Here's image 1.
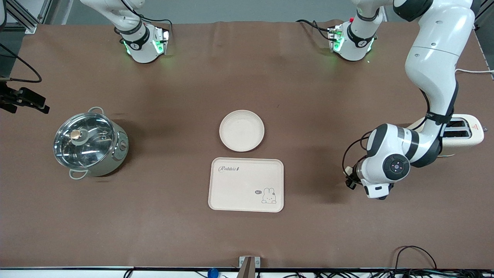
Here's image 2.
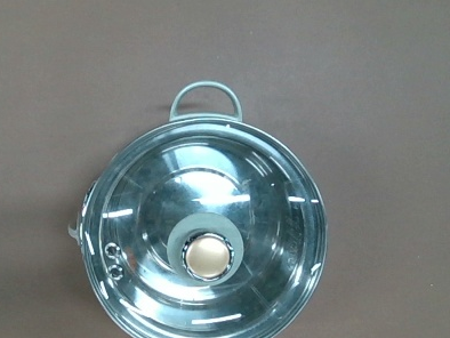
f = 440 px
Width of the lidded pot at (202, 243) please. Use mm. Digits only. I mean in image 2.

241

